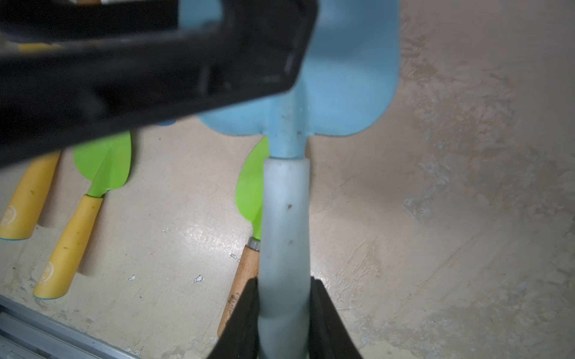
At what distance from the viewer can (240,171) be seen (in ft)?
0.721

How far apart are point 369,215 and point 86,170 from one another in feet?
1.049

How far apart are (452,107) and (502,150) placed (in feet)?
0.198

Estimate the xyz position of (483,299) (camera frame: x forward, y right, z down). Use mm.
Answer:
(195, 193, 110)

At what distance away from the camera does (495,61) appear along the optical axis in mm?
192

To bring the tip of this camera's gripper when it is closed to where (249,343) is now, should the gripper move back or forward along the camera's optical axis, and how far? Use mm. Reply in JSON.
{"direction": "back", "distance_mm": 30}

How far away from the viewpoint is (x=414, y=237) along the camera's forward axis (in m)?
0.202

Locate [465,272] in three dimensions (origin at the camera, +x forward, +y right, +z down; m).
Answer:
(0.197, 0.178, 0.087)

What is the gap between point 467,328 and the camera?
19.7 cm

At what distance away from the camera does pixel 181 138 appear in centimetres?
22.7

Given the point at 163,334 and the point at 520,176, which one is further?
the point at 163,334

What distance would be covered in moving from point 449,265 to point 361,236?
0.088m

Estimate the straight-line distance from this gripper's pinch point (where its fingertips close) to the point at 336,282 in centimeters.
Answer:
13.7

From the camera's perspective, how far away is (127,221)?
9.29 inches

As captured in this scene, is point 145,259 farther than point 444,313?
Yes

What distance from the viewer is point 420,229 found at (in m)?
0.201

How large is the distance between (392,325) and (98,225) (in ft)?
1.126

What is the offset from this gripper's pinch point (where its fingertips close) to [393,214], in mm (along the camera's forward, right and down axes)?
(108, 110, -17)

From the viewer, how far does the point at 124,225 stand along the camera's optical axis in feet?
0.776

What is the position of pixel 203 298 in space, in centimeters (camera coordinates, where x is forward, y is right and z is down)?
(22.8, -9.1, 12.7)

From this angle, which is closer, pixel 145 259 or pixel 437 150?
pixel 437 150

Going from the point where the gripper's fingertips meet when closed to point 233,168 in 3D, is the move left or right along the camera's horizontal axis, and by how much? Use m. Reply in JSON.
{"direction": "left", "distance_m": 0.055}

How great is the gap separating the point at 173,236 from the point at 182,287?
2.18 inches

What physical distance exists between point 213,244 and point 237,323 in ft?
0.560

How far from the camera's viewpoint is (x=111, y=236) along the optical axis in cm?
23.9
